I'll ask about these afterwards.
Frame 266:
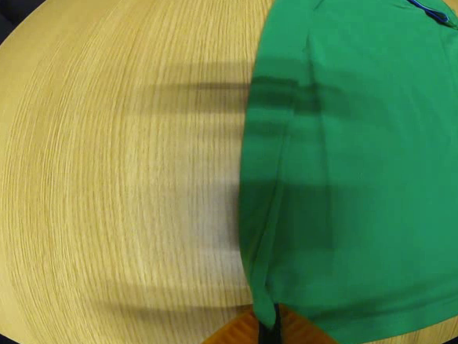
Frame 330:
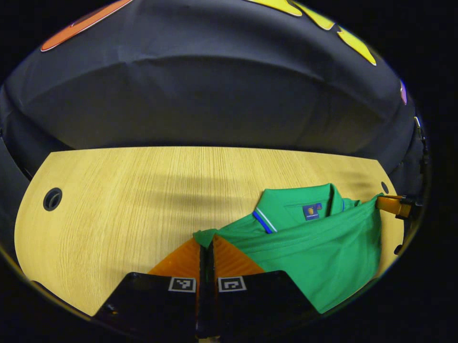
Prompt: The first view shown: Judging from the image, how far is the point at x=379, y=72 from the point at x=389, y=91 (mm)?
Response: ~23 mm

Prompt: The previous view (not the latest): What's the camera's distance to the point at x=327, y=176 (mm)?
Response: It's about 164 mm away.

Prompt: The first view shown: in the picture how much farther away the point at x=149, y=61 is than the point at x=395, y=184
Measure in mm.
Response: Around 38 mm deeper.

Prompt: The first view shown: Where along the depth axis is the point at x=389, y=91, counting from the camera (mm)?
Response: The camera is 175 mm from the point at x=389, y=91.

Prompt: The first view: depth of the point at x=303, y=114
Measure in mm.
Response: I'd estimate 176 mm.

